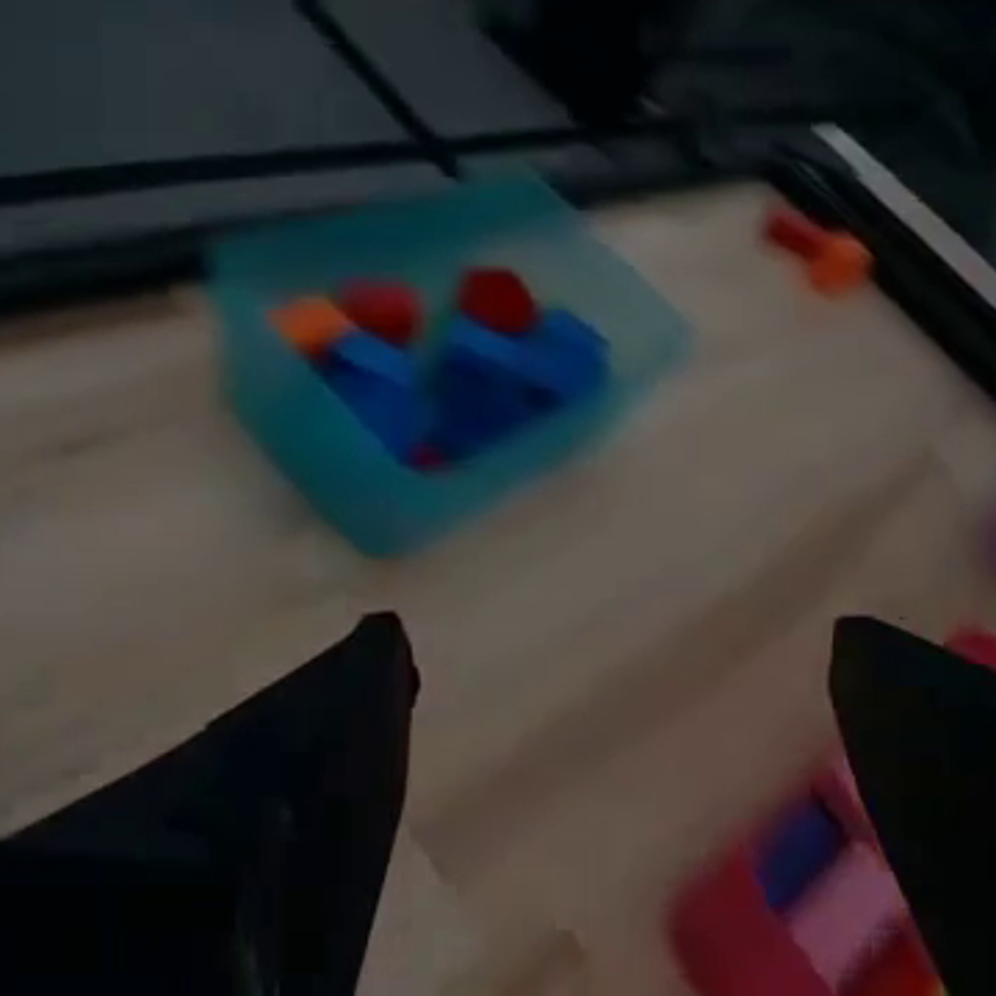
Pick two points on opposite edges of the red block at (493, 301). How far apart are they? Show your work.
Real size ≈ 3.7 cm
Edge pixels: (457, 301), (532, 301)
Size in pixels = 532 − 457 = 75 px
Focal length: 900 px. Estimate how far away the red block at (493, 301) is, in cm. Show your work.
Depth = focal length × real size / size in pixels = 900 × 3.7 / 75 = 44.4 cm
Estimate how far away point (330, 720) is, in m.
0.07
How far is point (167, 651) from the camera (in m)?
0.30
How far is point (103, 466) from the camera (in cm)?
32.8
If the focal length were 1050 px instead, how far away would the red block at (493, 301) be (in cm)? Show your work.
Depth = focal length × real size / size in pixels = 1050 × 3.7 / 75 = 51.8 cm
